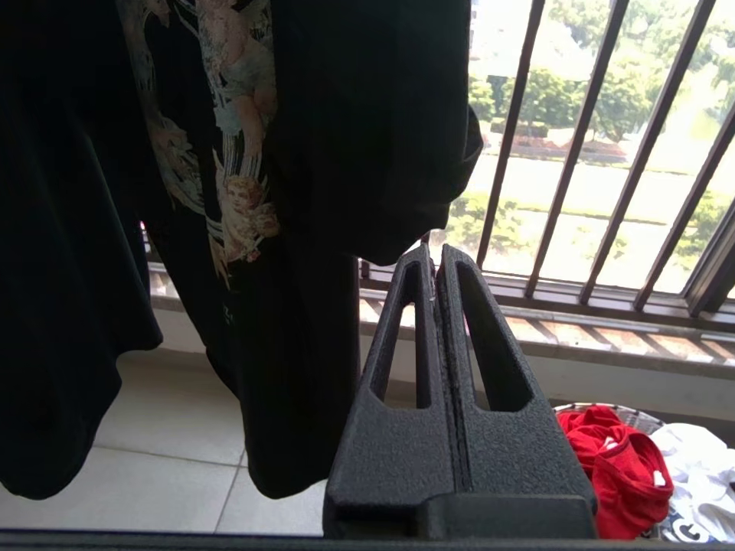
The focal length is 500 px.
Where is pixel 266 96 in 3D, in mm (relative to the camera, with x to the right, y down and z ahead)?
(-60, -106, 299)

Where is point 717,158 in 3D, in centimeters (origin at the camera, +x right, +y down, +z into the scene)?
(64.0, -21.6, 88.0)

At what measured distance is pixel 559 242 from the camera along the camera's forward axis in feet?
3.538

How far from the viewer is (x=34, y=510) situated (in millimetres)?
1069

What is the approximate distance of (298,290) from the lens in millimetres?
405

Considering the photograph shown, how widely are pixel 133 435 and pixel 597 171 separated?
1.185m

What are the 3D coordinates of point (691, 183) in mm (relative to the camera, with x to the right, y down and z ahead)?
(631, -180, 938)

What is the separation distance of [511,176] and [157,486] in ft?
3.322

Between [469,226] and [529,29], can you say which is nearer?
[529,29]

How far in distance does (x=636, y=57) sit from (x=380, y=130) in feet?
2.540

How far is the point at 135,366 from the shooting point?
1.325 m

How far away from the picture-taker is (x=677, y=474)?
0.777 metres

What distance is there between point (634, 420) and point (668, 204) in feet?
1.440

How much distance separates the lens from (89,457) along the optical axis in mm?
1155

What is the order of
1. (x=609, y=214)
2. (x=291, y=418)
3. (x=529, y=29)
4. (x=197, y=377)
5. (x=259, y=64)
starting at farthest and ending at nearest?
(x=197, y=377), (x=609, y=214), (x=529, y=29), (x=291, y=418), (x=259, y=64)

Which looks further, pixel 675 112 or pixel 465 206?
pixel 465 206

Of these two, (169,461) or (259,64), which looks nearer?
(259,64)

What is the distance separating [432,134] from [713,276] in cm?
110.0

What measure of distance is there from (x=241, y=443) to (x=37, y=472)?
0.699m

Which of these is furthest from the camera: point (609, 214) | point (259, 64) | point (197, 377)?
point (197, 377)

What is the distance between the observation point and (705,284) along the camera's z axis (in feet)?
3.528

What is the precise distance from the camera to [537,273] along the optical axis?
3.562ft

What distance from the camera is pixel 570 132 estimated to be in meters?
0.903
